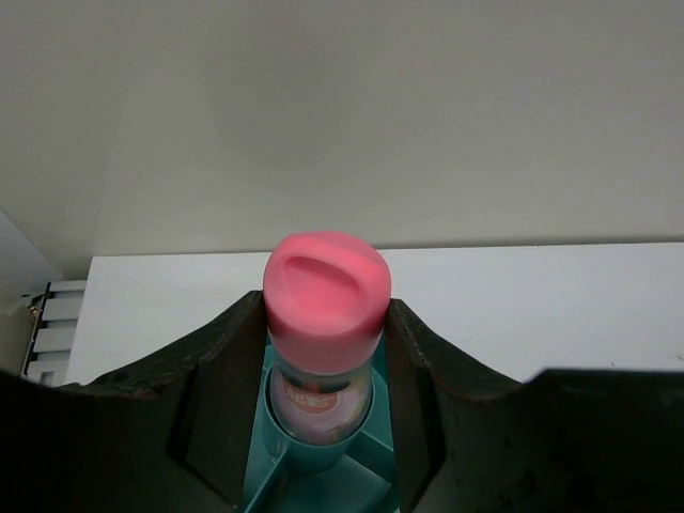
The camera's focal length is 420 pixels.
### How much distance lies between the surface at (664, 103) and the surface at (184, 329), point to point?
Roughly 17 inches

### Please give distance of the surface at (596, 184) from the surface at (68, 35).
Roughly 17 inches

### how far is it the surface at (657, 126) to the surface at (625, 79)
Roughly 3 inches

